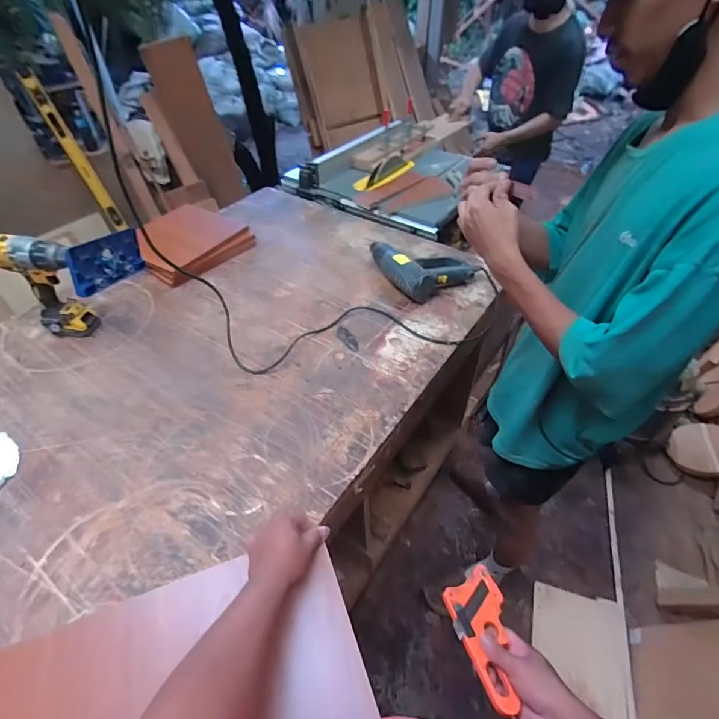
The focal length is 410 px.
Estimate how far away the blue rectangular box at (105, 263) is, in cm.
84.7
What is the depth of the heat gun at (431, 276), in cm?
112.5
